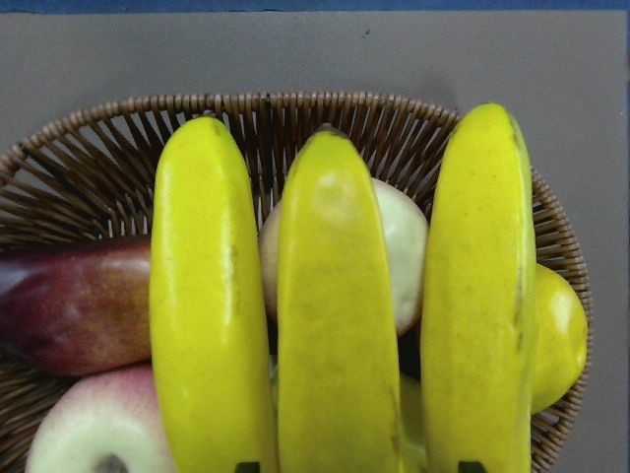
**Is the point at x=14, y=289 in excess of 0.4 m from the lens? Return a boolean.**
false

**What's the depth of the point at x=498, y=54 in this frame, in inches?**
approximately 10.1 in

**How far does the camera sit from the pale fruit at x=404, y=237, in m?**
approximately 0.181 m

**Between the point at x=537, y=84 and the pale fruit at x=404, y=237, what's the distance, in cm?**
approximately 14.9 cm

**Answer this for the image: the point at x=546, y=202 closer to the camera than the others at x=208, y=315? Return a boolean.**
false

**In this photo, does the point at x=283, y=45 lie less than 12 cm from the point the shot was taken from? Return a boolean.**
false

